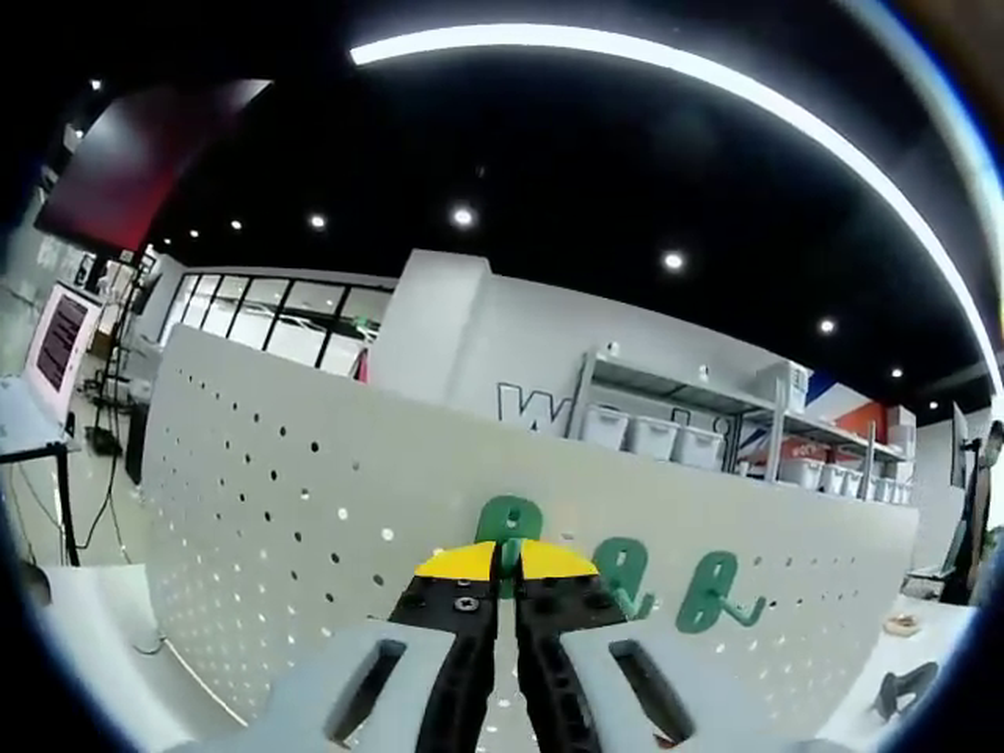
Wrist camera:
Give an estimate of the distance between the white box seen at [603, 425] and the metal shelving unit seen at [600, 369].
400 millimetres
